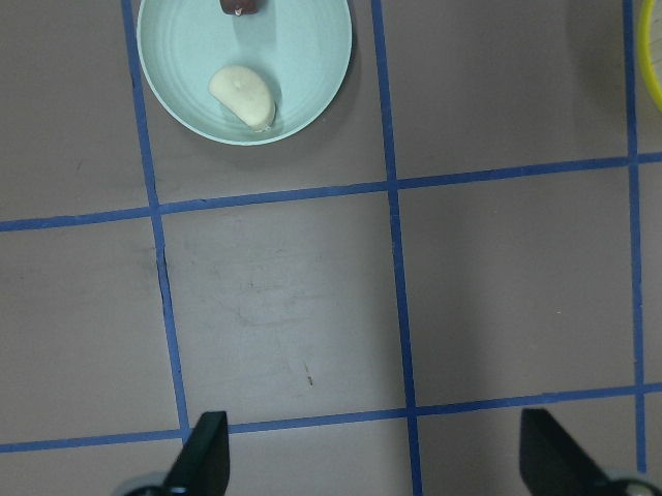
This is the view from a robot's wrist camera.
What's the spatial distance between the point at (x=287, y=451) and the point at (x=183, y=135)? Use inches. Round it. 14 inches.
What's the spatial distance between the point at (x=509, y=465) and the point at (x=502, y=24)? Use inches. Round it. 18 inches.
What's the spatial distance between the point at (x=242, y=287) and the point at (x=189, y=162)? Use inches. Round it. 5 inches.
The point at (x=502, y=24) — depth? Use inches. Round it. 18 inches.
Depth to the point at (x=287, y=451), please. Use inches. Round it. 20 inches.
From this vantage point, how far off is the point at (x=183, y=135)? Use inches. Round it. 19 inches.
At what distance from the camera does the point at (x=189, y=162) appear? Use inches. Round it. 19 inches.
